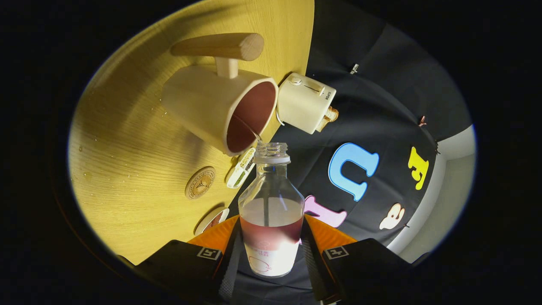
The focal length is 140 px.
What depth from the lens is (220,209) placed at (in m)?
0.375

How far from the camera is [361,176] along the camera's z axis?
655 mm

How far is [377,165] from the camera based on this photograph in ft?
2.142

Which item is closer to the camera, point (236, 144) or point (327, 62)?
point (236, 144)

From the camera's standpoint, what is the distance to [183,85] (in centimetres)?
7.8

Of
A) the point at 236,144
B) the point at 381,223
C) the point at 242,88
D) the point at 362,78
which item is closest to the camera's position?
the point at 242,88

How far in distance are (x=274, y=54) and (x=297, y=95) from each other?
5.97 inches

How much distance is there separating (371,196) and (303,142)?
0.554m

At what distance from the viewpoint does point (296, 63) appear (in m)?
0.395

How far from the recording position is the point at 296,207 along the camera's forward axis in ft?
0.339

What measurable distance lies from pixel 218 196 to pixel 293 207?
12.31 inches

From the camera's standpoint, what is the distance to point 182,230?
0.766 ft

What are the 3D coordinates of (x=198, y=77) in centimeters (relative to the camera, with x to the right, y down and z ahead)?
(-5.1, -6.2, 7.7)

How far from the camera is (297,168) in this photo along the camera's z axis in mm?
695

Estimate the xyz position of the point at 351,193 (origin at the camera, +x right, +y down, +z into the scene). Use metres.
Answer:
(0.441, 0.256, 0.646)

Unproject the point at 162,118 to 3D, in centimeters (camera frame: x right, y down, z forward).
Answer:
(-10.8, -4.0, 10.5)

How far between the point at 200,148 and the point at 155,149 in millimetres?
83

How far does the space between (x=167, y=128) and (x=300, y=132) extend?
0.665 m

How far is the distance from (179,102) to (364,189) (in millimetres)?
864

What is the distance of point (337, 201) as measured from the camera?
2.124ft

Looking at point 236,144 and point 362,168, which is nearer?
point 236,144

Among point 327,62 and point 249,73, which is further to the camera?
point 327,62

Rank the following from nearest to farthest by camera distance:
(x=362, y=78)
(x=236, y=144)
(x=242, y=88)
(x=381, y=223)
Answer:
(x=242, y=88) < (x=236, y=144) < (x=381, y=223) < (x=362, y=78)
